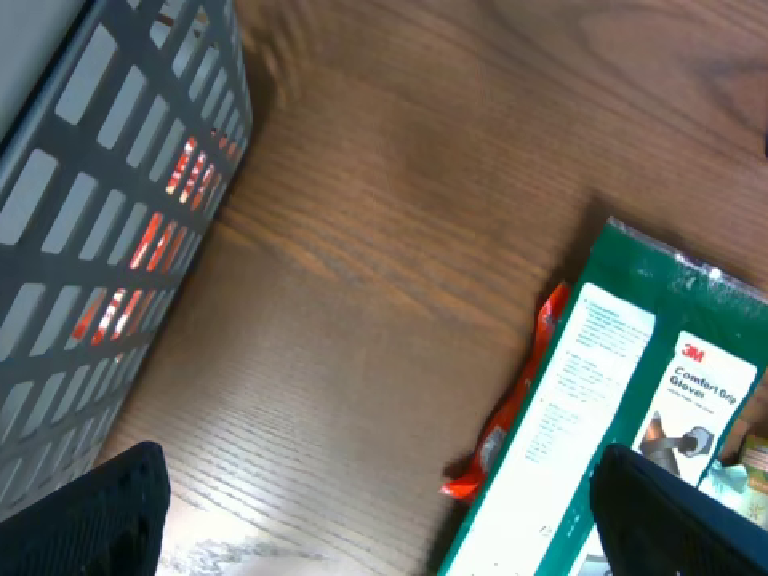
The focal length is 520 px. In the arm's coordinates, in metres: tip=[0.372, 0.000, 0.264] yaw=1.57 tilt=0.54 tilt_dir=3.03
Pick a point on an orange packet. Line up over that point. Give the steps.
Orange packet: pixel (463, 487)
Where the gripper would land: (347, 368)
Offset right in the image ≈ 0.081 m
Offset up in the image ≈ -0.081 m
Image right, in the arm's axes = (cos(yaw), sin(yaw)) = (cos(1.57), sin(1.57)) = (0.001, 1.000)
Image up, in the arm's axes = (-sin(yaw), cos(yaw)) = (-1.000, 0.001)
Move = offset right · image right + offset up · image up = 0.081 · (0.001, 1.000) + (-0.081) · (-1.000, 0.001) = (0.081, 0.081) m
Goal = tip + move = (0.372, 0.000) + (0.081, 0.081) = (0.453, 0.081) m
Distance to move = √(0.081² + 0.081²) = 0.115 m
Lined up to begin with (within 0.02 m)? 0.115 ≥ 0.02, so no
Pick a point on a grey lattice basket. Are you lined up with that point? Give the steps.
Grey lattice basket: pixel (15, 298)
Where the gripper would land: (347, 368)
Offset right in the image ≈ -0.100 m
Offset up in the image ≈ 0.034 m
Image right, in the arm's axes = (cos(yaw), sin(yaw)) = (cos(1.57), sin(1.57)) = (0.001, 1.000)
Image up, in the arm's axes = (-sin(yaw), cos(yaw)) = (-1.000, 0.001)
Move = offset right · image right + offset up · image up = -0.100 · (0.001, 1.000) + 0.034 · (-1.000, 0.001) = (-0.034, -0.100) m
Goal = tip + move = (0.372, 0.000) + (-0.034, -0.100) = (0.338, -0.100) m
Distance to move = √((-0.034)² + (-0.100)²) = 0.106 m
Lined up (within 0.02 m)? 0.106 ≥ 0.02, so no
